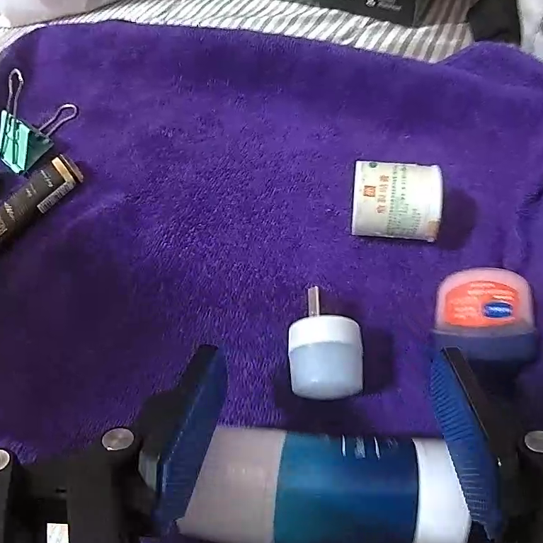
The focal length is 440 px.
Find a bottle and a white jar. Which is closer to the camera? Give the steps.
Bottle: at (321, 495), depth ≈ 9.3 cm
White jar: at (397, 199), depth ≈ 15.4 cm
Depths: 9.3 < 15.4
Closer: bottle
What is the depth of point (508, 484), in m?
0.065
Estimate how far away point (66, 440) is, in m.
0.126
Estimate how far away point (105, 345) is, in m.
0.148
